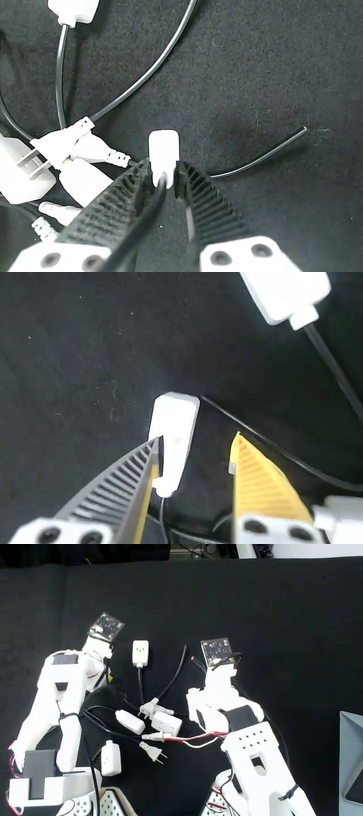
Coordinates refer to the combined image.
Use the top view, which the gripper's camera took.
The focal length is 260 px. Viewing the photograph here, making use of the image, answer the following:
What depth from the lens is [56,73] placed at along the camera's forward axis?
19.1 cm

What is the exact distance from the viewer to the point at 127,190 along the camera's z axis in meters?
0.10

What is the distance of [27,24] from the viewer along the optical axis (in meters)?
0.20

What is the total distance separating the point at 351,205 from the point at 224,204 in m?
0.12

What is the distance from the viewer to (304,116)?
17.5cm

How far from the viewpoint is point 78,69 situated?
19.5 centimetres

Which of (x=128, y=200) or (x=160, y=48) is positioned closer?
(x=128, y=200)

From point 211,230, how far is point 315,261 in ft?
0.41

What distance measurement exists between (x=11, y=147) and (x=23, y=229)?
6.4 cm

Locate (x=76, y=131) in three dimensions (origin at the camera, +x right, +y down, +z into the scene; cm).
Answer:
(-6.9, -0.1, 17.5)

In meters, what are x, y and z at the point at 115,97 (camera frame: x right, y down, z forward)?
(-0.046, -0.026, 0.191)

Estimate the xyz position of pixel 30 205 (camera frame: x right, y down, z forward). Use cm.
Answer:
(-11.0, 5.5, 19.3)

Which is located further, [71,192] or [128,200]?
[71,192]

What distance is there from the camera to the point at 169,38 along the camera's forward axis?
18.9 cm

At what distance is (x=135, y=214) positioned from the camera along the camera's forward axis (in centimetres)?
9.3

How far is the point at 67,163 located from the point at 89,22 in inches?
4.11

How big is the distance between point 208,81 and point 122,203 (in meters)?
0.12

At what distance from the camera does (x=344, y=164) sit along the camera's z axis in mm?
170

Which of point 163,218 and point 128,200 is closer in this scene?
point 128,200

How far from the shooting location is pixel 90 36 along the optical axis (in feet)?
0.64
